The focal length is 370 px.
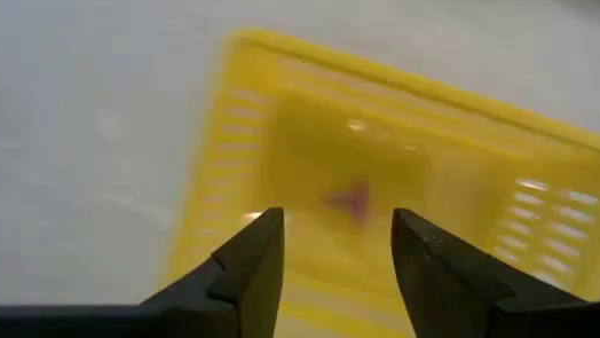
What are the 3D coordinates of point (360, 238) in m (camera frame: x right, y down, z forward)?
(0.030, 0.035, 0.187)

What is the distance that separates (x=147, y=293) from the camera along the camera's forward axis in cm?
19.8

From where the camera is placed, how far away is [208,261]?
2.90 inches

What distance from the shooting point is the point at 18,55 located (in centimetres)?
18.7

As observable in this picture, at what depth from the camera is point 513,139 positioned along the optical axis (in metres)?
0.148

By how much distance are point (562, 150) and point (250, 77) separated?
0.125 metres

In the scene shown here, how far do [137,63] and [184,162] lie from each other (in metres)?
0.053

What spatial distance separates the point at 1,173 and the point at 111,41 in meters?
0.089

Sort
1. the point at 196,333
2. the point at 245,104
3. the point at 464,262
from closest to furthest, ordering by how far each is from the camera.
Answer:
the point at 196,333
the point at 464,262
the point at 245,104

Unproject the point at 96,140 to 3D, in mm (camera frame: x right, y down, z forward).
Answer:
(-102, -14, 190)

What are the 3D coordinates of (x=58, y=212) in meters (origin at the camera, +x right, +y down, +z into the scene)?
(-0.124, 0.022, 0.195)

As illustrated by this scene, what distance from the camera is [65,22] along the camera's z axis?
0.606ft

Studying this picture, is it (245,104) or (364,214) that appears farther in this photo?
(364,214)

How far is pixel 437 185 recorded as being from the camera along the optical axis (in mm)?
182

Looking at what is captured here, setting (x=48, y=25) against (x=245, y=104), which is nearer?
(x=245, y=104)

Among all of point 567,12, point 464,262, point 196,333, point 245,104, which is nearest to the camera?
point 196,333

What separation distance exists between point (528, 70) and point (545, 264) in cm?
9.3

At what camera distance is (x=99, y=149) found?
0.625ft

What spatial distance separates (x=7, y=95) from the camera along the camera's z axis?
18.9cm

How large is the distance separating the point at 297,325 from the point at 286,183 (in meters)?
0.076

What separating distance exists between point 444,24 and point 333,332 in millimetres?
166

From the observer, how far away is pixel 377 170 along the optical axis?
0.182 metres

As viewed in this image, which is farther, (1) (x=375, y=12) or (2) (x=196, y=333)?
(1) (x=375, y=12)
